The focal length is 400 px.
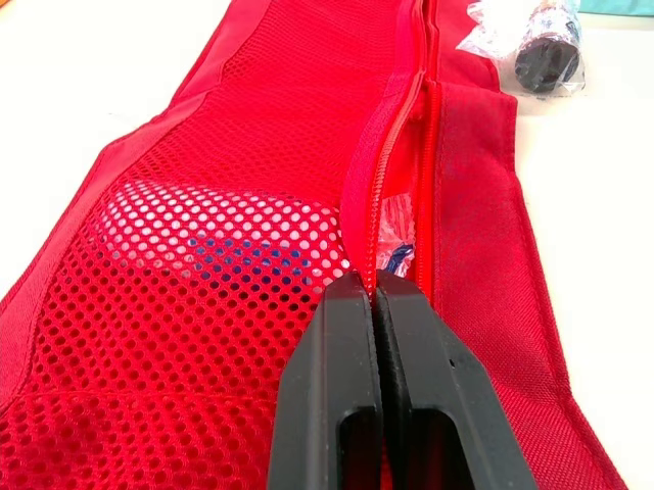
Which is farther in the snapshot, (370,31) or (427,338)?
(370,31)

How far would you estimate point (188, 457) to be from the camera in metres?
0.087

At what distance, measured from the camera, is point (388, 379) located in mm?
64

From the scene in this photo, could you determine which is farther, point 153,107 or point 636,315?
point 153,107

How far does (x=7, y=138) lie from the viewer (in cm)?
22.8

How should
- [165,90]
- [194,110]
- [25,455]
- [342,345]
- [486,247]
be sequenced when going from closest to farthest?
1. [342,345]
2. [25,455]
3. [486,247]
4. [194,110]
5. [165,90]

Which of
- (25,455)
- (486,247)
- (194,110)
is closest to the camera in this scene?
(25,455)

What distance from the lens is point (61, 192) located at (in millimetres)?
187

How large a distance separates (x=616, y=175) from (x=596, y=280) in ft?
0.189

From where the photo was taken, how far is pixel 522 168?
0.544ft

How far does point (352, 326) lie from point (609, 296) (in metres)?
0.101

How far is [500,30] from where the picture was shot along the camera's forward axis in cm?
19.9

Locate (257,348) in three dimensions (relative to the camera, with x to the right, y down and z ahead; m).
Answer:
(-0.019, 0.026, 0.103)

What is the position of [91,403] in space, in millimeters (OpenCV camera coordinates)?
(-61, 40, 101)

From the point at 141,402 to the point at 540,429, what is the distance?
0.326 ft

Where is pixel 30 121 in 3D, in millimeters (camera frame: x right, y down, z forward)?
(-181, -77, 238)

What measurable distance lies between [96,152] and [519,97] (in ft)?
0.713

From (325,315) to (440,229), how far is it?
0.262 ft

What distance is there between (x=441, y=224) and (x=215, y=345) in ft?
0.276

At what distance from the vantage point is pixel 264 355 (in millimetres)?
101

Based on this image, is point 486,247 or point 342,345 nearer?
point 342,345

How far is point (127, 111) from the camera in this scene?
230mm

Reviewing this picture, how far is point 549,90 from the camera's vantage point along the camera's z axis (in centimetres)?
19.5
